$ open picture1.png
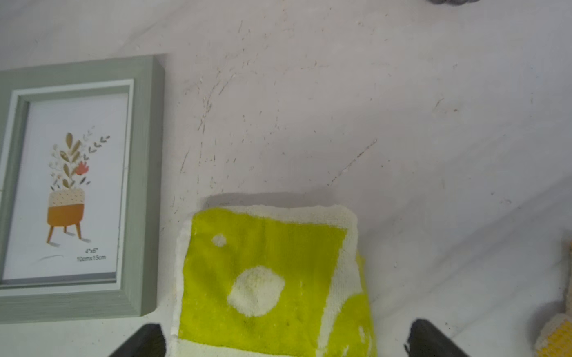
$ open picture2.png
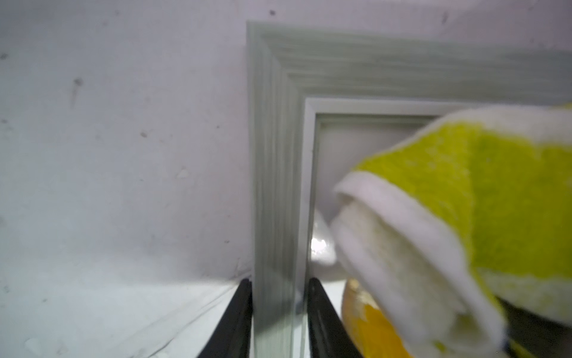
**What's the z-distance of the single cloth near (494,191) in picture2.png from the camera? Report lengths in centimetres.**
Approx. 5.8 cm.

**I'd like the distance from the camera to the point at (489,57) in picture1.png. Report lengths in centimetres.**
Approx. 24.1 cm.

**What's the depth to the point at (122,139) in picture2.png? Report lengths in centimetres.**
Approx. 7.2 cm.

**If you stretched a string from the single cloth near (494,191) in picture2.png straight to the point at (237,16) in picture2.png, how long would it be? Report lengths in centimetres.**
Approx. 9.3 cm.

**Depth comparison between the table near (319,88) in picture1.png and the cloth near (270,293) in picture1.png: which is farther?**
The table.

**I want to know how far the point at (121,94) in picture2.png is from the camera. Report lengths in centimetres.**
Approx. 6.8 cm.

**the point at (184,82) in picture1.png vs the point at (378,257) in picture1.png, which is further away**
The point at (184,82) in picture1.png.

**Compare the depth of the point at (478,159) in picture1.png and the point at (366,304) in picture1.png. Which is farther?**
The point at (478,159) in picture1.png.

